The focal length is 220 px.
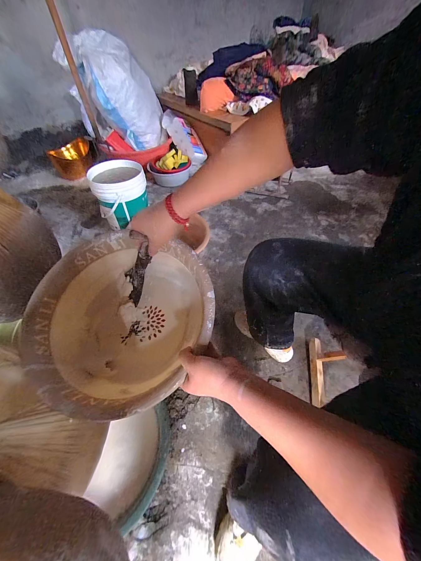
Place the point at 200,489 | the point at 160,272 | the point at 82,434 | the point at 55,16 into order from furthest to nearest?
the point at 55,16 → the point at 200,489 → the point at 160,272 → the point at 82,434

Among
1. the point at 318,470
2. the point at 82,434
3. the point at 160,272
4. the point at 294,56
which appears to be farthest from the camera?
the point at 294,56

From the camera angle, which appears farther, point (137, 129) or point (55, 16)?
point (137, 129)

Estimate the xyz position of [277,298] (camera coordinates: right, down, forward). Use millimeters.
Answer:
(179, 48, 586)

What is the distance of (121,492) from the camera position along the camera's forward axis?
23.36 inches

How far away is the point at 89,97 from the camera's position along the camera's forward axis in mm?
1457

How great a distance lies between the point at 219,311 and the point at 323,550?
2.532 ft

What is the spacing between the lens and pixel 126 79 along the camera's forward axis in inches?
56.18

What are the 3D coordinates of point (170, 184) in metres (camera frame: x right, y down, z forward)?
(-0.314, -0.748, 1.718)

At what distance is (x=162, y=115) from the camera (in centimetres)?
165.7

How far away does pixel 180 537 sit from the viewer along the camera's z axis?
61.9cm

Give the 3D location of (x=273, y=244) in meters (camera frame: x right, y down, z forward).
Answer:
(0.164, -0.092, 0.571)

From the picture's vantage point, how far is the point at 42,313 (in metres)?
0.464

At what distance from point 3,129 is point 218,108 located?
1.579 m

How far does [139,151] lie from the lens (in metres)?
1.787

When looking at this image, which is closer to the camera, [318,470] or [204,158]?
[318,470]

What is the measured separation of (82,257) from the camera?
0.516 m

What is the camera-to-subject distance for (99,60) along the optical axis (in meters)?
1.357

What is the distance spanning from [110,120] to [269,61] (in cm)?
119.3

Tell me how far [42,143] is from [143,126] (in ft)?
2.688

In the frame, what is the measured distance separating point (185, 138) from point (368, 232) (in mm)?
1497

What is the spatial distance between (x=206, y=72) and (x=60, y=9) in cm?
115.8
